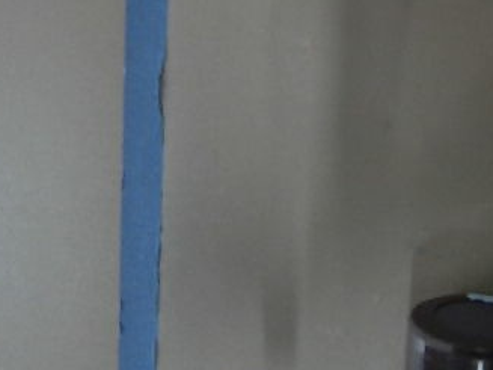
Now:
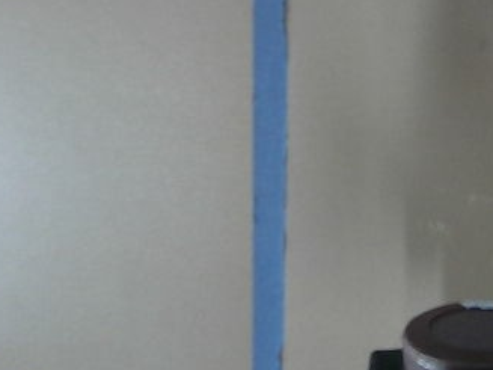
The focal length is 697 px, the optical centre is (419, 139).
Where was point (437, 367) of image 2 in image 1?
moved
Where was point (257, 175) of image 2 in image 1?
[125, 275]
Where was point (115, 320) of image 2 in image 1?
out of view
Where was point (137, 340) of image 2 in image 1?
out of view
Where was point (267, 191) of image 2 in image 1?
[137, 293]
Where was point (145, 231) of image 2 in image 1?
out of view
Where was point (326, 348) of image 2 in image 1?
out of view
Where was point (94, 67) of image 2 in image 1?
out of view
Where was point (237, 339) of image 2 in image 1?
out of view
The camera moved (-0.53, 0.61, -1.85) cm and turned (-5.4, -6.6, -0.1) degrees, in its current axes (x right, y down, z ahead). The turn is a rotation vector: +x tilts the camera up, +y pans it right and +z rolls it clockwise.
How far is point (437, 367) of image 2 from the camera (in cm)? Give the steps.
Match in image 1: it moved, so can't triangulate
Depth ≈ 12.9 cm
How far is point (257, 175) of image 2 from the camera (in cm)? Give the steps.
Match in image 1: (125, 275)
Lens distortion: small
Without the rotation = (125, 275) rotated by (5.4, 6.6, 0.1) degrees = (219, 203)
Parallax in x = 219 - 257 = -38 px
Pixels from centre = 219 - 419 = -200 px
Depth = (focal length × move right - pixels from centre × move ahead) / parallax = (697 × (-0.53) - (-200) × (-1.85)) / (-38) = (-369.41 - 370) / (-38) = -739.41 / (-38) = 19.5 cm
